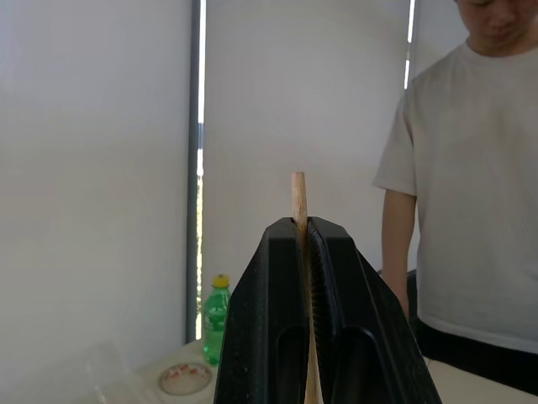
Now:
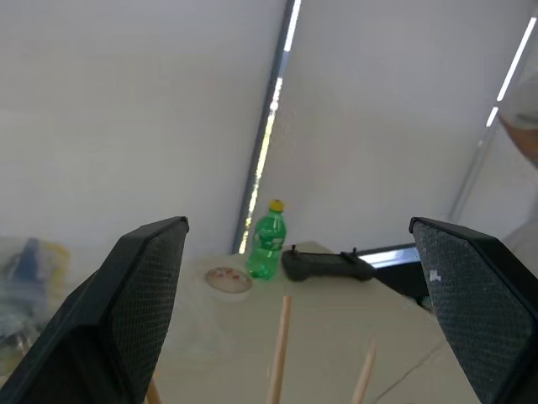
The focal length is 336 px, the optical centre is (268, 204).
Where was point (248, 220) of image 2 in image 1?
[198, 301]
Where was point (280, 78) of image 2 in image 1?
[199, 150]
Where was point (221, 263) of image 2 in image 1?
[174, 360]
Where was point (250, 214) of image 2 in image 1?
[199, 294]
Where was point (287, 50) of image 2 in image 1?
[201, 122]
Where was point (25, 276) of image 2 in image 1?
out of view
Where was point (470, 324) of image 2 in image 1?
on the gripper
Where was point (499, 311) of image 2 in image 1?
on the gripper
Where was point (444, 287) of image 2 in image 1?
on the gripper
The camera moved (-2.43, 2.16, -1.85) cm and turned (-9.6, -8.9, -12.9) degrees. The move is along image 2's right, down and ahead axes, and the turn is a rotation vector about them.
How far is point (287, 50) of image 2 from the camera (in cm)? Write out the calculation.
In image 1: (201, 122)
Lens distortion: small
Corrected for the turn = (201, 122) rotated by (9.6, 8.9, 12.9) degrees = (279, 53)
Disparity in x = 279 − 287 = -8 px, too small to triangulate
Depth ≈ 82.4 cm
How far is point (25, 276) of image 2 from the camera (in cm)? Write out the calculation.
In image 1: out of view, so can't triangulate
Depth ≈ 44.4 cm
